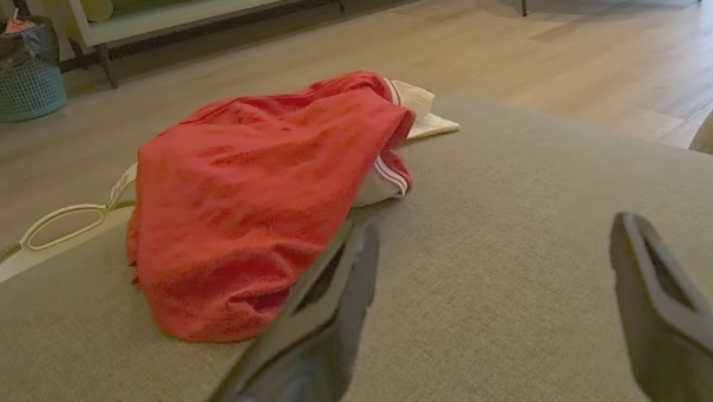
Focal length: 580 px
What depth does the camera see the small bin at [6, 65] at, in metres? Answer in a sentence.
Seen from the camera, the small bin at [6, 65] lies at a depth of 1.578 metres.

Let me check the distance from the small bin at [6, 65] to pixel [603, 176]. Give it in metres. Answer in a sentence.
The small bin at [6, 65] and pixel [603, 176] sit about 1.602 metres from each other.

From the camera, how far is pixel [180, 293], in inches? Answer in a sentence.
The estimated depth of pixel [180, 293] from the camera is 12.3 inches.

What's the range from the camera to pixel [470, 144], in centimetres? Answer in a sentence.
Relative to the camera, pixel [470, 144] sits at a depth of 44.6 centimetres.

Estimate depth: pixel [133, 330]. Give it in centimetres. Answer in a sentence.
Pixel [133, 330] appears at a camera distance of 33.7 centimetres.

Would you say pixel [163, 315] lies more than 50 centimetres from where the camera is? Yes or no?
no

